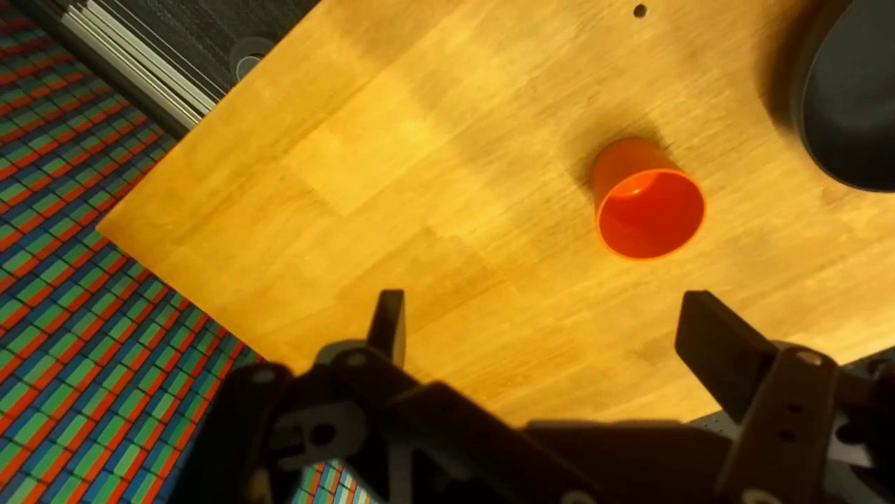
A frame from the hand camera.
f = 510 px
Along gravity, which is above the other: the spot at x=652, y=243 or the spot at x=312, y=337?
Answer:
The spot at x=652, y=243 is higher.
